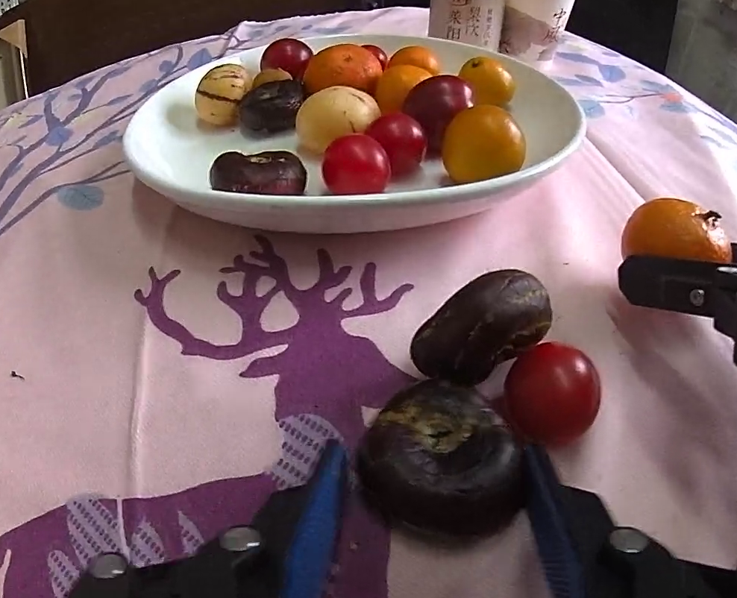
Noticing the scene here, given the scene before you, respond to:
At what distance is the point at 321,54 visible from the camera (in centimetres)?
24.6

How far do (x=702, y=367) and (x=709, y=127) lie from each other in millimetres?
269

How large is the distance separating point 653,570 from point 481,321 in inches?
2.95

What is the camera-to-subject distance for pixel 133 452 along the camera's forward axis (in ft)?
0.417

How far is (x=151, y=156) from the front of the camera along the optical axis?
202mm

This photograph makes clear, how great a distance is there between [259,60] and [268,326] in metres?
0.242

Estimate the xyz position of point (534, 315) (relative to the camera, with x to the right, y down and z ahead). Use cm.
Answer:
(4.5, 0.4, 11.9)

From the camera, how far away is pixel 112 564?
6.8 cm

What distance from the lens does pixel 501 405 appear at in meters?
0.133

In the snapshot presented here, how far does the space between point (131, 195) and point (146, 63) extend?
279 millimetres

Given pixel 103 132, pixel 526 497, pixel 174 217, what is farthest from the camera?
pixel 103 132

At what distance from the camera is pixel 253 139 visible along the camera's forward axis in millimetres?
252

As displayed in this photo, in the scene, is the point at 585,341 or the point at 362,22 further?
the point at 362,22

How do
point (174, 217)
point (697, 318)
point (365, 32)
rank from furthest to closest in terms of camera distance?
1. point (365, 32)
2. point (174, 217)
3. point (697, 318)

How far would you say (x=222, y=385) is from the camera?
144 mm

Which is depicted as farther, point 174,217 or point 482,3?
point 482,3

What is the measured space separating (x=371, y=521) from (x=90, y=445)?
3.81 inches

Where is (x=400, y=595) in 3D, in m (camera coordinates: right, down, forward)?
(0.006, 0.075, 0.099)

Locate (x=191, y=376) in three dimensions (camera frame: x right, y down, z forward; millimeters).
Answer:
(-61, 25, 146)

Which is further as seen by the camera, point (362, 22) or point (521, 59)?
point (362, 22)

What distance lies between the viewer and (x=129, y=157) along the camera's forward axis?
7.29 inches

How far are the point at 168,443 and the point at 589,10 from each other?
1.397m

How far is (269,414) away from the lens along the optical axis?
0.137 meters
